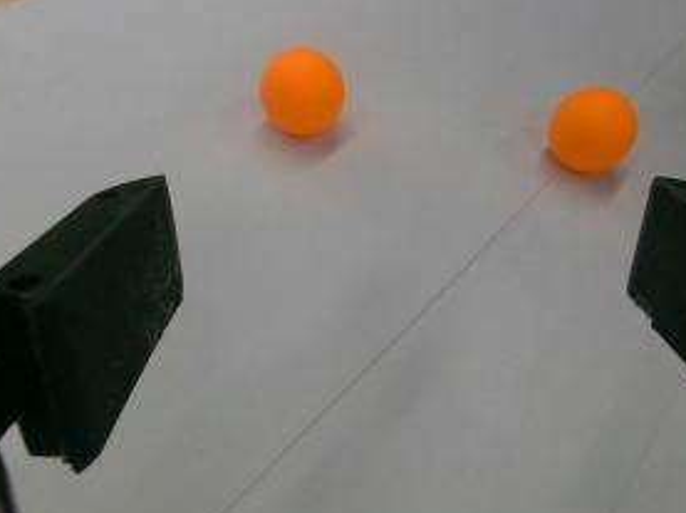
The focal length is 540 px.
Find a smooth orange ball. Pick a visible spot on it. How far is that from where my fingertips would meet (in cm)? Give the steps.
Where the fingertips would meet: pixel (394, 227), depth ~ 10.8 cm
Smooth orange ball: pixel (595, 115), depth ~ 24.3 cm
Ahead = object depth - fingertip depth = 24.3 - 10.8 = 13.5 cm
Right of the fingertips ~ 9.7 cm
Down from the fingertips ~ -5.7 cm
Distance = sqrt(ahead**2 + right**2 + down**2) = sqrt(13.5**2 + 9.7**2 + (-5.7)**2) = 17.6 cm
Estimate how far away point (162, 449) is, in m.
0.17
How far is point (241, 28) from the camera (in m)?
0.32
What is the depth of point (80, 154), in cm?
24.3
